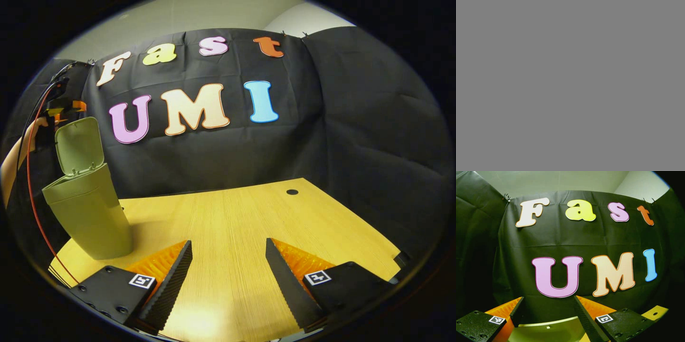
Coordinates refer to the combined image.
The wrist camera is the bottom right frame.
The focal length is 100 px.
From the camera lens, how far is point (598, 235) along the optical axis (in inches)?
23.96

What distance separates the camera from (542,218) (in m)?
0.609

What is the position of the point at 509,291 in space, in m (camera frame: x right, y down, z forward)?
(-0.419, 0.307, 0.537)

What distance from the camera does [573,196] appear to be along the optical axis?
2.174 feet

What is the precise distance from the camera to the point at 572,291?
0.535 meters

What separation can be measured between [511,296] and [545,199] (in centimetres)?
92.3

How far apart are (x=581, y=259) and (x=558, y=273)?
169 mm

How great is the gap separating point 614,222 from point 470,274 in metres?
1.054

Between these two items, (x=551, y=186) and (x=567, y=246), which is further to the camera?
(x=551, y=186)

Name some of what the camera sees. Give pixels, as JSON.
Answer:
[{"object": "raised lid", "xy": [547, 331]}]

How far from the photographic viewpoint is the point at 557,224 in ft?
1.984

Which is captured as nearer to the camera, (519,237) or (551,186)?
(519,237)

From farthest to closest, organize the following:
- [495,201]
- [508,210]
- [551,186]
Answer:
1. [551,186]
2. [508,210]
3. [495,201]

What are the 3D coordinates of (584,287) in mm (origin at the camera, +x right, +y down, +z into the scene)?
(90, 213, 543)

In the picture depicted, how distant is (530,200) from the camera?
2.097ft

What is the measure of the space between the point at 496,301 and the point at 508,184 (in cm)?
200.5

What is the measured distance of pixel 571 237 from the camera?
1.946ft

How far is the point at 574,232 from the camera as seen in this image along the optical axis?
0.602m
